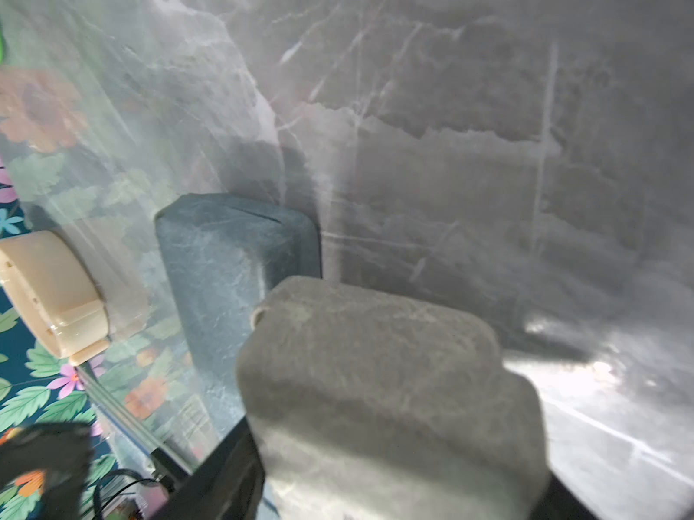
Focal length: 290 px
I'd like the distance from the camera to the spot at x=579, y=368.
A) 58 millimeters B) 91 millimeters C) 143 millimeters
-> B)
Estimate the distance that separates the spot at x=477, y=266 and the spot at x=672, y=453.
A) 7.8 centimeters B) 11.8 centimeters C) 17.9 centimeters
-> A)
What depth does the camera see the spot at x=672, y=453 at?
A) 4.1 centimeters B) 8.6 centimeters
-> B)
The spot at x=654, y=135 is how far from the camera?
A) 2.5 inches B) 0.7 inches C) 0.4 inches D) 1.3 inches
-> A)
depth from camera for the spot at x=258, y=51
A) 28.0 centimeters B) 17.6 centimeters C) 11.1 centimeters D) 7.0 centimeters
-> C)
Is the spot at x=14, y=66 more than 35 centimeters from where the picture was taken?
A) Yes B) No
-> B)
